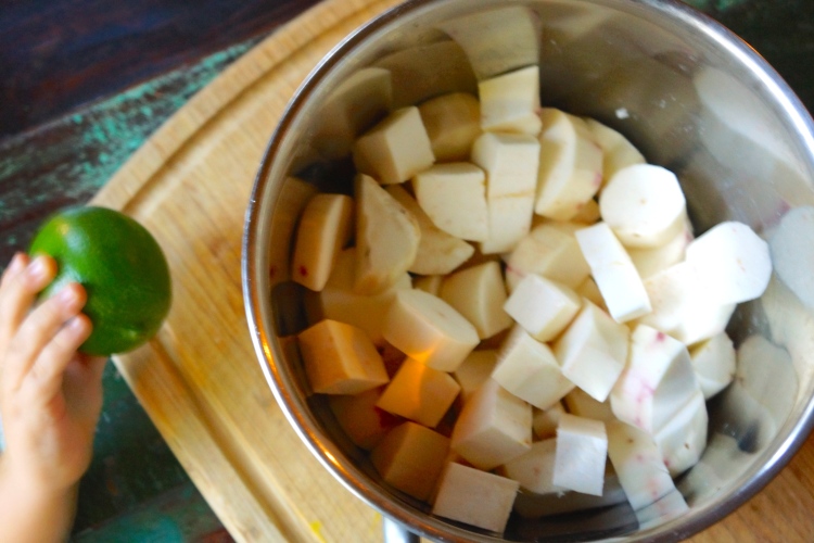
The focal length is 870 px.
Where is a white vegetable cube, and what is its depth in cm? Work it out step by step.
Pixel: (507, 186)
Edge pixels: (506, 251), (508, 134)
Span in pixels = sqrt((508 - 506)^2 + (251 - 134)^2) = 117 px
True span: about 4.8 cm
Depth = focal length * true span / span in pixels = 870 * 4.8 / 117 = 35.7 cm
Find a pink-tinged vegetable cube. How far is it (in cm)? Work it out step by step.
Pixel: (581, 455)
Edge pixels: (579, 417), (583, 492)
Span in pixels = sqrt((583 - 579)^2 + (492 - 417)^2) = 75 px
True span: about 2.8 cm
Depth = focal length * true span / span in pixels = 870 * 2.8 / 75 = 32.5 cm
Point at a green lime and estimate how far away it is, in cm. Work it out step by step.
Pixel: (109, 274)
Edge pixels: (67, 209), (149, 338)
Span in pixels = sqrt((149 - 67)^2 + (338 - 209)^2) = 153 px
True span: about 5.8 cm
Depth = focal length * true span / span in pixels = 870 * 5.8 / 153 = 33.0 cm
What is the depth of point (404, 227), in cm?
34.3
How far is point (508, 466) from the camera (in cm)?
33.9
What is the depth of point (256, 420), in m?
0.355
